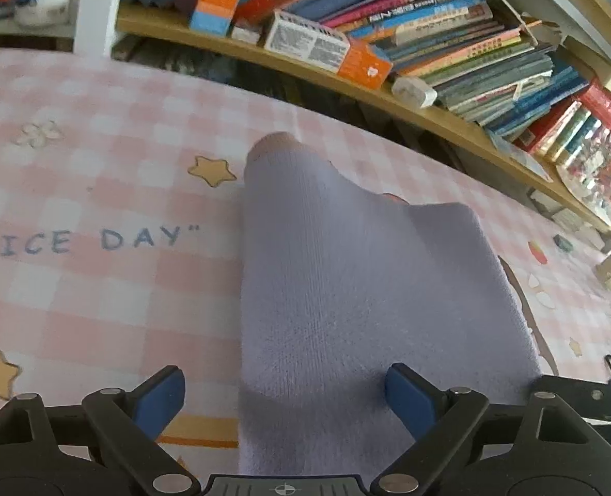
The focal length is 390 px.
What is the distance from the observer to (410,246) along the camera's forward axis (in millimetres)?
213

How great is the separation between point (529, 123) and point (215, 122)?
49.5 cm

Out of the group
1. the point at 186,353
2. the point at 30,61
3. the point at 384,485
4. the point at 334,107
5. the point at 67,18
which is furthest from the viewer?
the point at 334,107

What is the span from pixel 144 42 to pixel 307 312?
454 mm

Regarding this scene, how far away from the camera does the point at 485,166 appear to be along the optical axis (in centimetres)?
69.5

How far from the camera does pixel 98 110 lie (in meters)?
0.274

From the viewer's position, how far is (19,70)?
274mm

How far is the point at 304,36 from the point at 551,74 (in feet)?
1.253

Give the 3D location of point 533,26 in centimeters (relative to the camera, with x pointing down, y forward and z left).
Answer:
(-33.0, 42.1, -33.3)

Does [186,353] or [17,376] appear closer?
[17,376]

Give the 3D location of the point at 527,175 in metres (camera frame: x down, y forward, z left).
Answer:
(-0.116, 0.512, -0.338)

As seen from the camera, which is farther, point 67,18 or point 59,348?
point 67,18

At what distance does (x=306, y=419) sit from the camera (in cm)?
12.5

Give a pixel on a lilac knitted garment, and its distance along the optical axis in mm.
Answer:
[363, 293], 170 mm

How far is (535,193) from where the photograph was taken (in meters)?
0.861

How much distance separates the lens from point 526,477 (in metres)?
0.053

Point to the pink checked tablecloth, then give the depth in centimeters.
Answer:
[53,170], 21.6 centimeters

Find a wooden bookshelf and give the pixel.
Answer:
(384, 95)

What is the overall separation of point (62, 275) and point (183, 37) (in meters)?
0.301

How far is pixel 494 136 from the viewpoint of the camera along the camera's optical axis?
0.528 metres
